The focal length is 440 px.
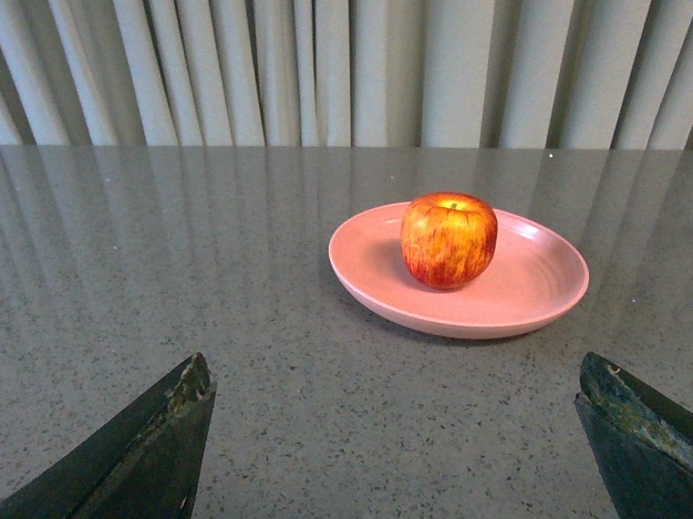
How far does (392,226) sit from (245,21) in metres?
0.422

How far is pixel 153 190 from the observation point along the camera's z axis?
53.3cm

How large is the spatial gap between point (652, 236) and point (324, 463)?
0.408 metres

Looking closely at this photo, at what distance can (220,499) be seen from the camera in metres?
0.189

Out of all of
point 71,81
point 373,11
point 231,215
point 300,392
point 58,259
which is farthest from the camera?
point 71,81

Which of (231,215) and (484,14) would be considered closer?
(231,215)

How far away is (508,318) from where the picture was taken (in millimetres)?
301

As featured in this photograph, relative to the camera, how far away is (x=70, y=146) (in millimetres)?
705

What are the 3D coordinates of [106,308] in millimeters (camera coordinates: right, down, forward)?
(-173, 35, 316)

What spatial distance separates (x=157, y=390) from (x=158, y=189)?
50.6 cm

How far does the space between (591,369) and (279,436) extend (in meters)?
0.165

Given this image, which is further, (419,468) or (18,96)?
(18,96)

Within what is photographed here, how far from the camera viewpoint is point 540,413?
231mm

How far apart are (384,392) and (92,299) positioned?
9.05 inches

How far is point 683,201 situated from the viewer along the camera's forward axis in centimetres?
52.3

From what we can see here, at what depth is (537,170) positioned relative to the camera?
0.622 m

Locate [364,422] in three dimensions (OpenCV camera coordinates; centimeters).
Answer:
(0.9, 8.4, 22.6)

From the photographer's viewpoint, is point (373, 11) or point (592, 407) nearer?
point (592, 407)

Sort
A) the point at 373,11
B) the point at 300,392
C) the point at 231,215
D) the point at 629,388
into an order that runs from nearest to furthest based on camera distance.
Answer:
the point at 629,388
the point at 300,392
the point at 231,215
the point at 373,11

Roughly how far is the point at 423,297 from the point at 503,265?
0.285 feet

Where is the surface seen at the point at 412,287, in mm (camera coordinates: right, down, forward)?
(50, 21, 335)

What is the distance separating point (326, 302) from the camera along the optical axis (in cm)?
32.1

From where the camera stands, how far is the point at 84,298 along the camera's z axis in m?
0.328
